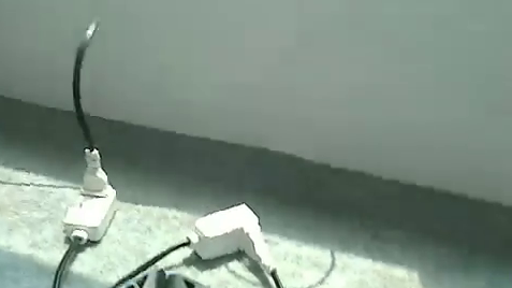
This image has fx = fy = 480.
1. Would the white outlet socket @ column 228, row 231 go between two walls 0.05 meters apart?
yes
